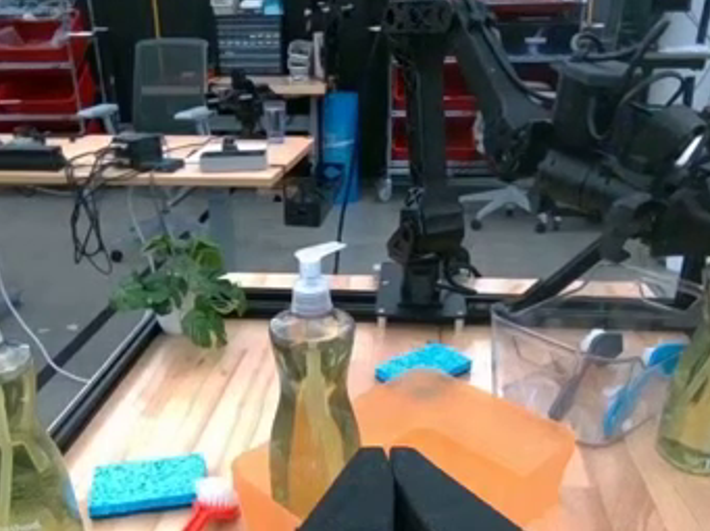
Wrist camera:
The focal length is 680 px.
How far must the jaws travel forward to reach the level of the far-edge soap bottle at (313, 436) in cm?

35.1 centimeters

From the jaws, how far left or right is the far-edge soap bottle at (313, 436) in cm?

left: 2.4 centimeters

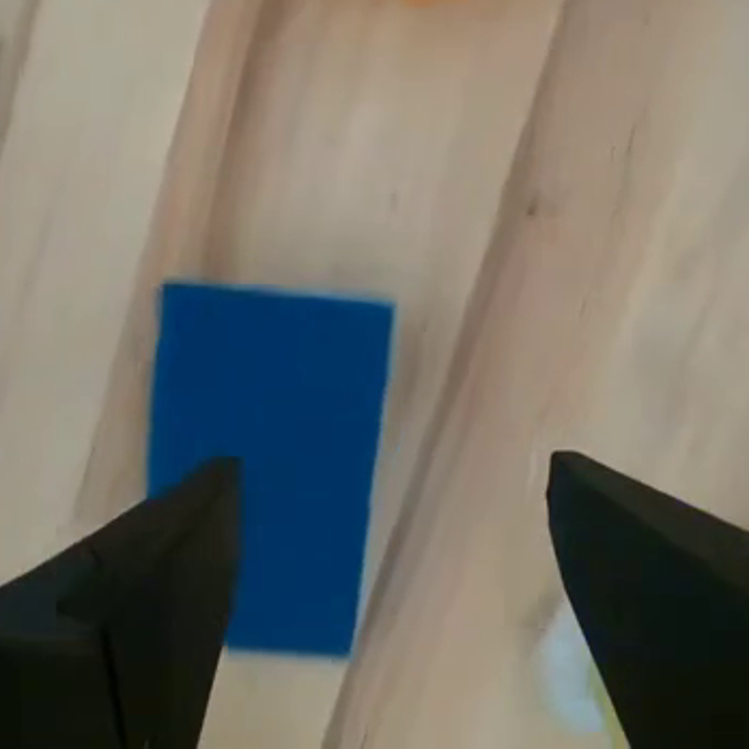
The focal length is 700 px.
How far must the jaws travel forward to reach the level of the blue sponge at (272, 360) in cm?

8.5 centimeters

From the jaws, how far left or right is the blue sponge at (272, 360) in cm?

left: 2.8 centimeters

